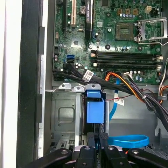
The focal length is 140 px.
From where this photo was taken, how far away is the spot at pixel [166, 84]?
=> about 32.1 centimeters
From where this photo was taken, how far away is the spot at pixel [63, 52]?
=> about 30.9 centimeters
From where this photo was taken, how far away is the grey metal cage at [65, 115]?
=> about 31.9 centimeters
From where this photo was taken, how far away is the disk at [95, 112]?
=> about 16.7 centimeters
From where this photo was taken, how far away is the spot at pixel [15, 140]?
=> about 31.9 centimeters
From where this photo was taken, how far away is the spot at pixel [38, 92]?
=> about 15.4 centimeters
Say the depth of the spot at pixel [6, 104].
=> about 32.1 centimeters
